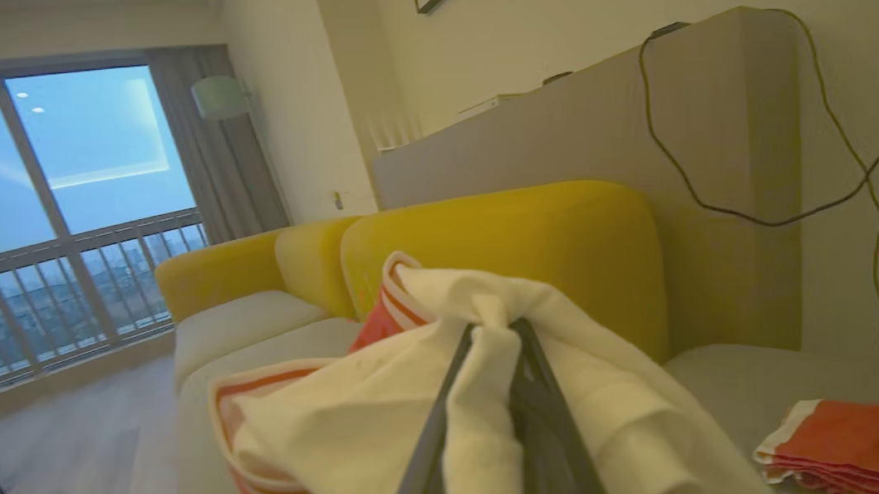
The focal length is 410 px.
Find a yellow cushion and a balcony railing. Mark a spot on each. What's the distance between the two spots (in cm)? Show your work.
Yellow cushion: pixel (561, 233), depth ≈ 66.0 cm
Balcony railing: pixel (62, 295), depth ≈ 275.3 cm
Offset across the image ≈ 321.6 cm
Depth offset = 275.3 - 66.0 = 209.3 cm
Distance = sqrt(offset across the image^2 + depth offset^2) = sqrt(321.6^2 + 209.3^2) = 383.7 cm
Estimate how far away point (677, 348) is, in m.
0.88
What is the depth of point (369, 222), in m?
1.36
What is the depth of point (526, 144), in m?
1.03
